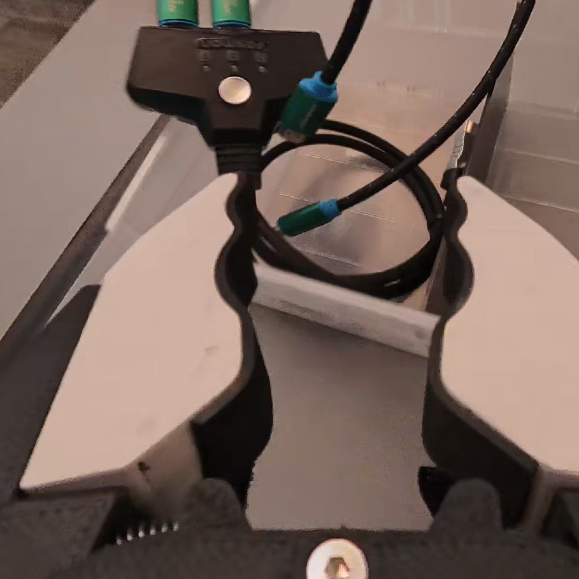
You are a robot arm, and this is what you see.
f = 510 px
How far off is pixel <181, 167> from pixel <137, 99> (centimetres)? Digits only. 3.9
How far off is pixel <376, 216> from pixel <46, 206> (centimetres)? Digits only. 24.8
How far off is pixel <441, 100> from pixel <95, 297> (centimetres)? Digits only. 31.0
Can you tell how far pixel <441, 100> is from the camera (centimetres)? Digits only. 33.5
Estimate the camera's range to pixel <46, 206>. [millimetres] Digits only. 401
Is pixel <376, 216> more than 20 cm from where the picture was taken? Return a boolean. true
